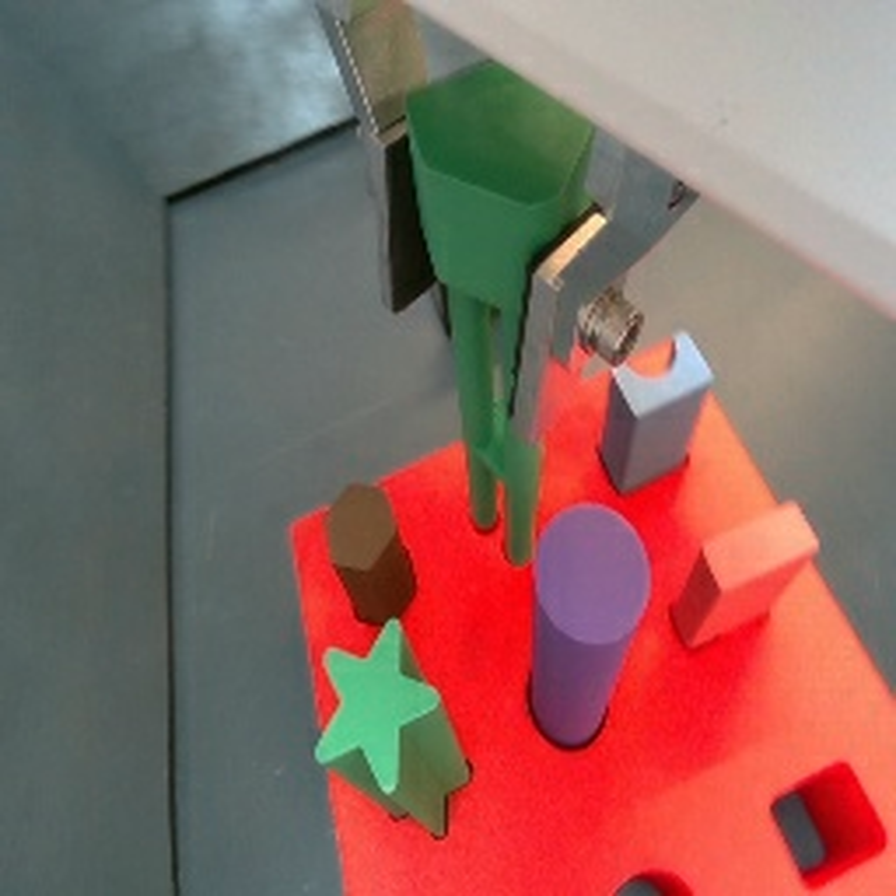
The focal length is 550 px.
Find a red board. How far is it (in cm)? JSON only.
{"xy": [719, 736], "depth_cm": 22.5}
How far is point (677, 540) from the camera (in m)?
0.26
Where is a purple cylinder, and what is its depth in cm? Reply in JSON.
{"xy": [586, 614], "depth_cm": 15.3}
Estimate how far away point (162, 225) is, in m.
0.48
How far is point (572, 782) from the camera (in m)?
0.23
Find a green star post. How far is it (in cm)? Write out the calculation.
Location: (386, 719)
Endpoints: (332, 769), (445, 712)
Size in pixels = sqrt((445 - 332)^2 + (769 - 712)^2) = 127 px
Real size ≈ 3.3 cm
Distance = focal length * real size / size in pixels = 550 * 3.3 / 127 = 14.3 cm
